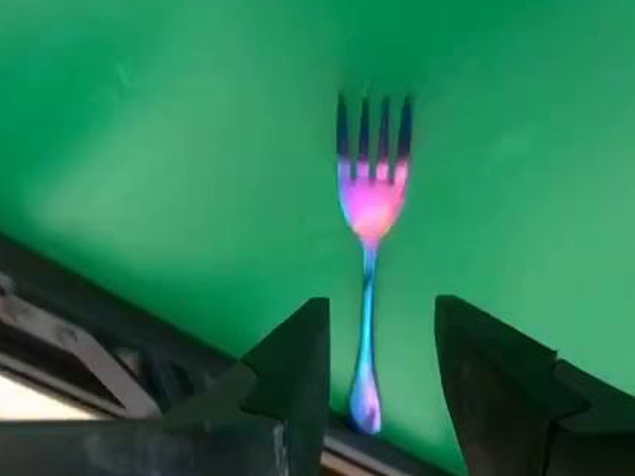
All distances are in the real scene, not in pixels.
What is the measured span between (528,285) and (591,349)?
0.07 meters

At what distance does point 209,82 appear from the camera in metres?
0.18

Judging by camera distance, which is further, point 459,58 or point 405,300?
point 405,300

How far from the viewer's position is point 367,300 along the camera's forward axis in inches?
9.45

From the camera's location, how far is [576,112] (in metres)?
0.17

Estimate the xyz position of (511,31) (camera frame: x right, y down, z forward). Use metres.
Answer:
(0.064, -0.068, 0.158)

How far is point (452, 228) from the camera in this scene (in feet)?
0.69

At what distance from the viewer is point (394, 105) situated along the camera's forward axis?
0.18 m

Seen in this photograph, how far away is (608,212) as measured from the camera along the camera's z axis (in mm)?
200

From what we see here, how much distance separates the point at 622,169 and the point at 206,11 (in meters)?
0.16

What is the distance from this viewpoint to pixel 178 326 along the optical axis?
0.26 meters

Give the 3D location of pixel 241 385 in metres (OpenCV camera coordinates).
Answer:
(-0.010, 0.020, 0.066)

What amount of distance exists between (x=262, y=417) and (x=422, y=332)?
8.20 inches

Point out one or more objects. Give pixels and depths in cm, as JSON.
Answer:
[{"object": "fork", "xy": [370, 217], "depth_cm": 20.3}]

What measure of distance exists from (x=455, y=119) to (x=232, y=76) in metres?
0.08

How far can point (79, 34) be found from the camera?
17.0cm

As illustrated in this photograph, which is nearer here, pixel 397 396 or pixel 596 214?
pixel 596 214

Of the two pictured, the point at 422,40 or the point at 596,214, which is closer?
the point at 422,40
